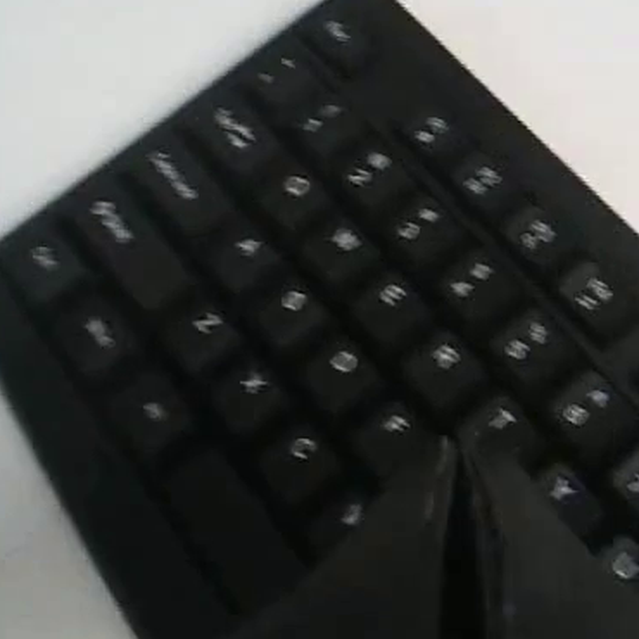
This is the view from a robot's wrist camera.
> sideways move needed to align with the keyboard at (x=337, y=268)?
Left: 1.0 in
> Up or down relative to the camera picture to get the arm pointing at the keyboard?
Up
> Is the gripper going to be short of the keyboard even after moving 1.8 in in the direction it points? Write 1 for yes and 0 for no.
1
